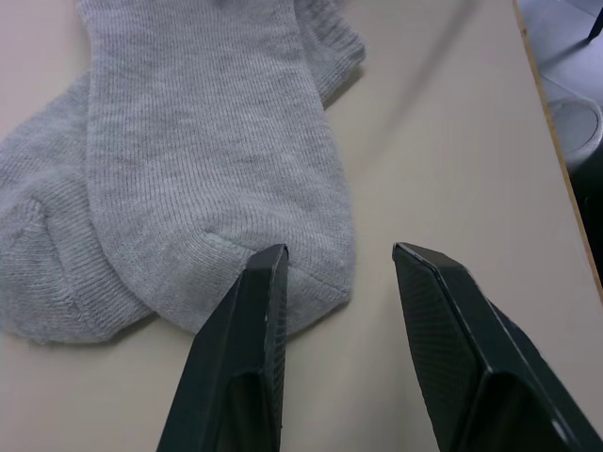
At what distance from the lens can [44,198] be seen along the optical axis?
10.2 centimetres

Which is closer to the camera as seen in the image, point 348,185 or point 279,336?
point 279,336

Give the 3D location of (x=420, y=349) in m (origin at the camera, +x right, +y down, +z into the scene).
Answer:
(0.026, 0.027, 0.079)

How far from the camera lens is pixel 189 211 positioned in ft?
0.32

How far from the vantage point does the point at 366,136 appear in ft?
0.45

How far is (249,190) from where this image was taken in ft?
0.35

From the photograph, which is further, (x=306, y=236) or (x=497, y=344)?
(x=306, y=236)

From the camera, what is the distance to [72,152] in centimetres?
11.1

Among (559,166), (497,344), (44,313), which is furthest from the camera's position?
(559,166)

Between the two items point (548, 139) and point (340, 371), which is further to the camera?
point (548, 139)

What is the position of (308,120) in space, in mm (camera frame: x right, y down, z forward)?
(3, -34, 119)

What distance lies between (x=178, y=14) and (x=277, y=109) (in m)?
0.05

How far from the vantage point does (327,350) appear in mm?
102

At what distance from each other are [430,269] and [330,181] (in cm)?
4.6

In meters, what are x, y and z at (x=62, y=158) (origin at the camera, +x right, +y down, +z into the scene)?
(-0.072, -0.020, 0.110)

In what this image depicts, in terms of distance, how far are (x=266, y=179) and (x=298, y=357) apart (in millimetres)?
51

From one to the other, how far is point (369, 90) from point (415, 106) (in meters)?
0.02

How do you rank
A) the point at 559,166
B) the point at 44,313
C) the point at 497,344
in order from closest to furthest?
the point at 497,344
the point at 44,313
the point at 559,166

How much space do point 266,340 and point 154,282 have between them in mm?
46

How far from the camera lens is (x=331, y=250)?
0.10 metres

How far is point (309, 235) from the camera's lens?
0.334ft

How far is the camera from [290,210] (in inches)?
4.12
